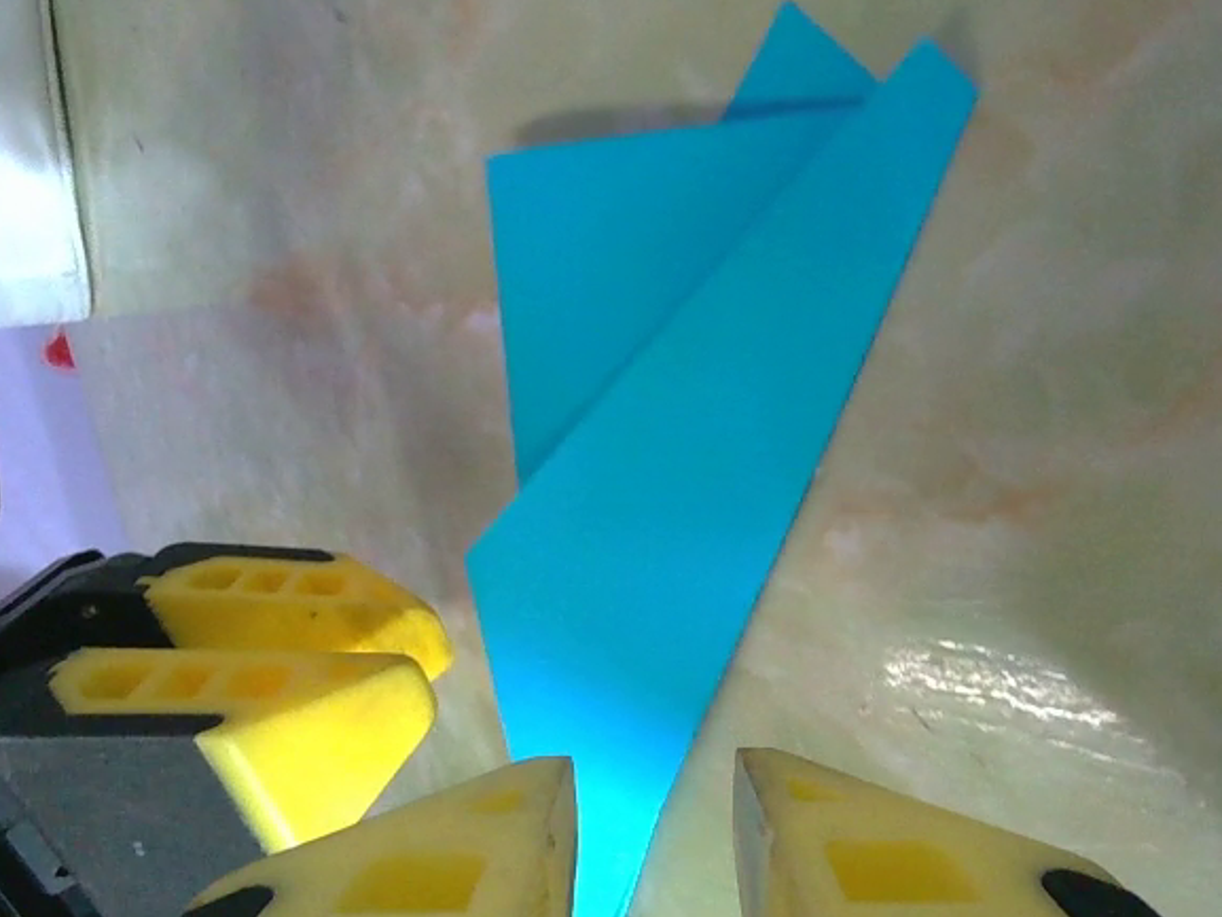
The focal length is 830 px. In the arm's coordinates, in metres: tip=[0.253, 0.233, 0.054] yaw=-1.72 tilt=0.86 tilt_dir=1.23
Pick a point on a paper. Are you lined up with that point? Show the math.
Paper: at (702, 276)
Going straight down, the gripper lands at: (869, 662)
Offset right in the image ≈ -0.026 m
Offset up in the image ≈ 0.055 m
Image right, in the arm's axes = (cos(yaw), sin(yaw)) = (cos(-1.72), sin(-1.72)) = (-0.149, -0.989)
Image up, in the arm's axes = (-sin(yaw), cos(yaw)) = (0.989, -0.149)
Move = offset right × image right + offset up × image up = -0.026 × (-0.149, -0.989) + 0.055 × (0.989, -0.149) = (0.058, 0.018) m
Target = tip + move = (0.253, 0.233) + (0.058, 0.018) = (0.311, 0.251) m
Length of the move = √(0.058² + 0.018²) = 0.061 m
Lined up (within 0.02 m)? 0.061 ≥ 0.02, so no
